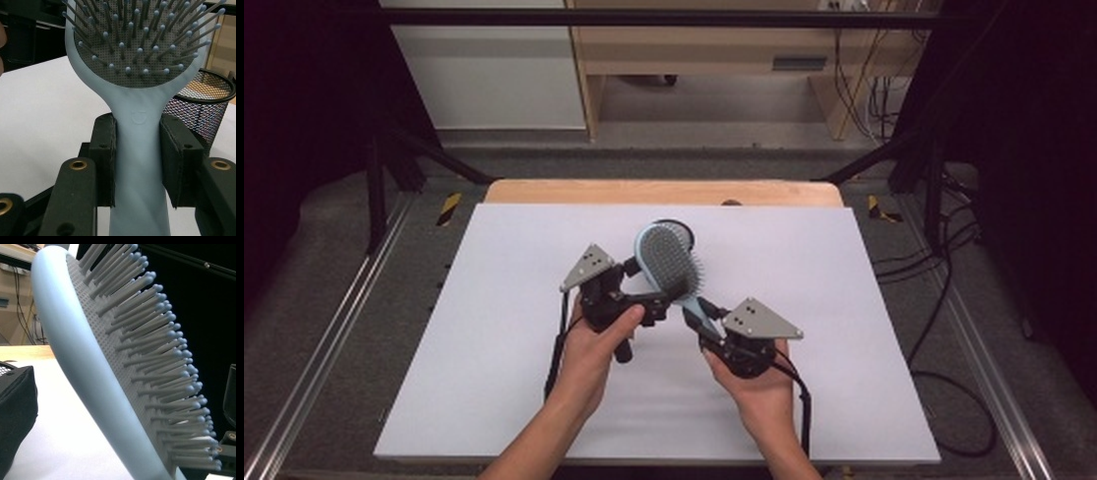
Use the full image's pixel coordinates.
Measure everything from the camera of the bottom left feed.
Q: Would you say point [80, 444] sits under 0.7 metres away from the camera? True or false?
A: true
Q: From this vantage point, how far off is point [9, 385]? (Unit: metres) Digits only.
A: 0.09
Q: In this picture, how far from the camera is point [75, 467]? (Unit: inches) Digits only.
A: 10
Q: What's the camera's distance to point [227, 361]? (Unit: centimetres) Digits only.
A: 108
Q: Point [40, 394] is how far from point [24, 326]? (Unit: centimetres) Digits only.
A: 138
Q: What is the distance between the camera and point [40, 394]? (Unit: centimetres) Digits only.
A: 35
